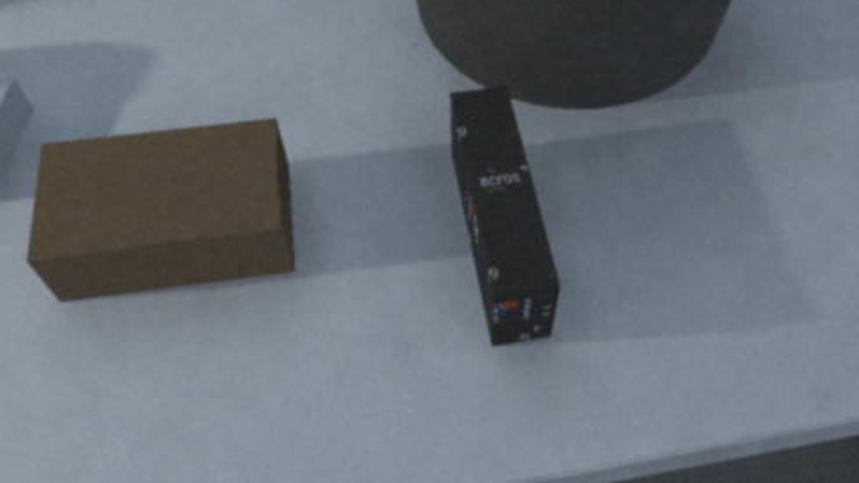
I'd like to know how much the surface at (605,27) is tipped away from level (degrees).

86 deg

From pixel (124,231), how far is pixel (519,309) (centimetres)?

20.2 cm

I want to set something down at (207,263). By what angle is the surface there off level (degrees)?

90 deg

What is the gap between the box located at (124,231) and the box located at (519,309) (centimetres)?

9.6 cm

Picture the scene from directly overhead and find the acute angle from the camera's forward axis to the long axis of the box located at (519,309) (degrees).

5 deg

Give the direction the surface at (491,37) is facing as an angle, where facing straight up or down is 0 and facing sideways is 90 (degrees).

86 deg

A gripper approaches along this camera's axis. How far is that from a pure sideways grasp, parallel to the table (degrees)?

58 deg

